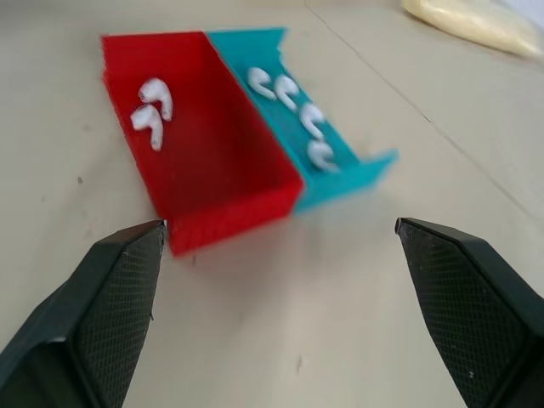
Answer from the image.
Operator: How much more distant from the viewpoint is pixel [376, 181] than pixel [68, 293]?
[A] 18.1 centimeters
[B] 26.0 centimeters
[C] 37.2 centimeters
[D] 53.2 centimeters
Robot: A
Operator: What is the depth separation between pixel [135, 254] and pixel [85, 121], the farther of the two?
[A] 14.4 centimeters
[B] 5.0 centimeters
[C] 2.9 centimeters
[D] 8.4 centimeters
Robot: A
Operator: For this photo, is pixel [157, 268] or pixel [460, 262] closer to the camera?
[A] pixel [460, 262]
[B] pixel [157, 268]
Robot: A
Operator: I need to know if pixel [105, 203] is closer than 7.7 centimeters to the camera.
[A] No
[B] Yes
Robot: A
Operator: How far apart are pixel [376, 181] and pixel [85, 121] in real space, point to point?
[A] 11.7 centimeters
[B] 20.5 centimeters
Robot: B
